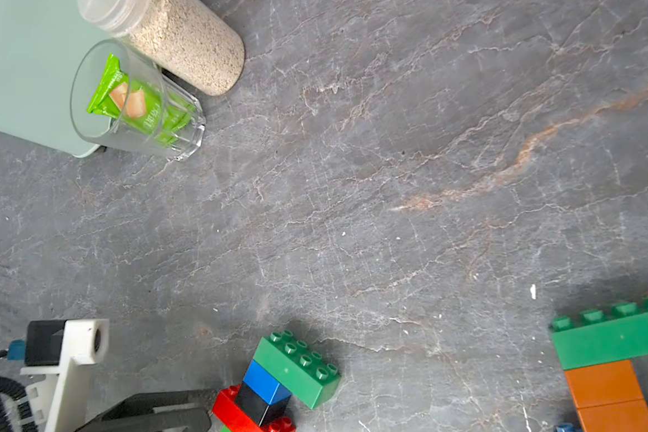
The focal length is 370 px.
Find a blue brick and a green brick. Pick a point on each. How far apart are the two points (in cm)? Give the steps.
Blue brick: pixel (259, 380), depth ≈ 29.6 cm
Green brick: pixel (637, 331), depth ≈ 19.5 cm
Gap in the image plane ≈ 22.7 cm
Depth gap = 29.6 - 19.5 = 10.1 cm
Straight-line distance = sqrt(gap in the image plane^2 + depth gap^2) = sqrt(22.7^2 + 10.1^2) = 24.8 cm
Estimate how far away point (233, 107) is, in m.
0.37
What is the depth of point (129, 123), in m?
0.32
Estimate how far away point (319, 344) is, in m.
0.31
